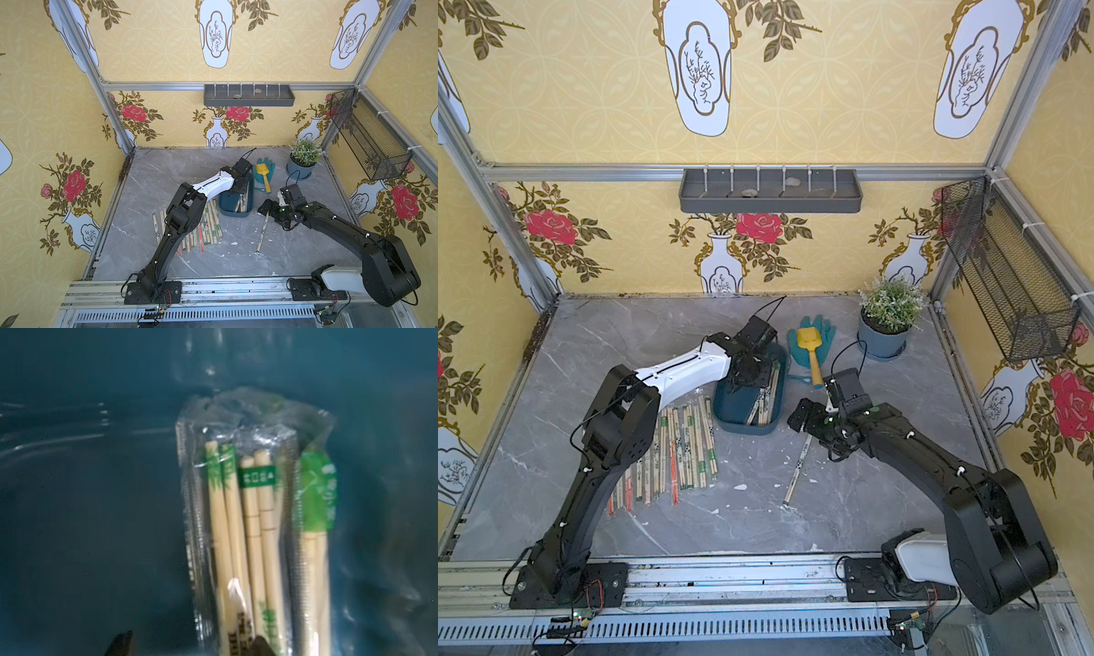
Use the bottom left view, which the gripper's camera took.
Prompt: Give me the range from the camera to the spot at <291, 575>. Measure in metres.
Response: 0.106 m.

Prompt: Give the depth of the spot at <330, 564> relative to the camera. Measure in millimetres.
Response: 115 mm.

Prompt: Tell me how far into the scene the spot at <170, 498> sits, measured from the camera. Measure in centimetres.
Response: 10.4 cm.

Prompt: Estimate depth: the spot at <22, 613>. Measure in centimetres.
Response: 9.6 cm.

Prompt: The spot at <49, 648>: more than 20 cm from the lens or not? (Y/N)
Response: N.

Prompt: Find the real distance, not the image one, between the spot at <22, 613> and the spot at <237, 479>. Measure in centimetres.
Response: 8.3 cm.

